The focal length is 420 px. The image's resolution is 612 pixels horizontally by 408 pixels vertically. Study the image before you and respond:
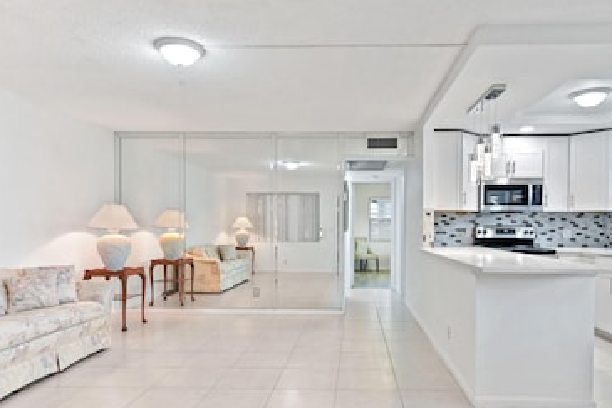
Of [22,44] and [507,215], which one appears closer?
[22,44]

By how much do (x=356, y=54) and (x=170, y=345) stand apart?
325 centimetres

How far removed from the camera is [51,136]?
16.3 feet

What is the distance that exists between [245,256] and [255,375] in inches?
132

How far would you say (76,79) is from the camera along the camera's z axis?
404 cm

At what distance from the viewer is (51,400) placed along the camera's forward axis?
9.65 feet

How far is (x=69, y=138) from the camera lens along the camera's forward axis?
17.3 ft

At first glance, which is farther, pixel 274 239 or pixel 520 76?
pixel 274 239

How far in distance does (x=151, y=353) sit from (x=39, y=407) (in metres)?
1.18

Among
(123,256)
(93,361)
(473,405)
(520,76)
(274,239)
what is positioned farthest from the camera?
(274,239)

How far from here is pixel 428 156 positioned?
4.94m

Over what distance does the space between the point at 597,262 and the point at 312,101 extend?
3480mm

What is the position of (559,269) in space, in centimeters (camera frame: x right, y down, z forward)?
(162, 42, 251)

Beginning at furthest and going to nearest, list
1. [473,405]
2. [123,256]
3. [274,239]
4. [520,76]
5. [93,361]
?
[274,239] → [123,256] → [93,361] → [520,76] → [473,405]

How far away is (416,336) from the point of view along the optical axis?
4.33 m

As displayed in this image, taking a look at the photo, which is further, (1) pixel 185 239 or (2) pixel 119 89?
(1) pixel 185 239

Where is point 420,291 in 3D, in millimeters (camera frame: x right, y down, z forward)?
(1388, 1062, 4856)

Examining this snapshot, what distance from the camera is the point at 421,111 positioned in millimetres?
4749

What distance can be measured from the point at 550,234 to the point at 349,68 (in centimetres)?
360

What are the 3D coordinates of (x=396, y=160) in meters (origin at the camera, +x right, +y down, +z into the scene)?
(1.34, -0.61, 6.01)

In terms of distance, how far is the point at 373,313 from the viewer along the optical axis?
5.60 m

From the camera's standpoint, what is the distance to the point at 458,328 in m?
3.11

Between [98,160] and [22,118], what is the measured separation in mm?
1293
